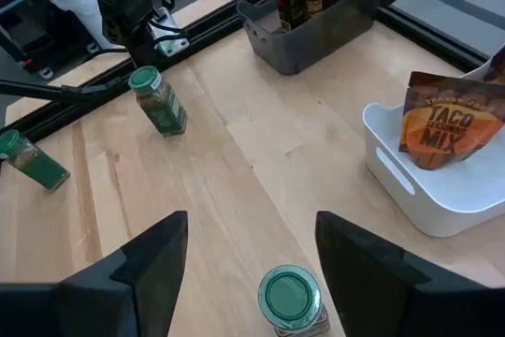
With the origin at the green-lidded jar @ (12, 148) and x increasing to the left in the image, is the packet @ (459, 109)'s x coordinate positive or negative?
negative
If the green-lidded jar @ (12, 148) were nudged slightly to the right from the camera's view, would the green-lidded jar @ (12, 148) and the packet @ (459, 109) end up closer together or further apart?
closer together
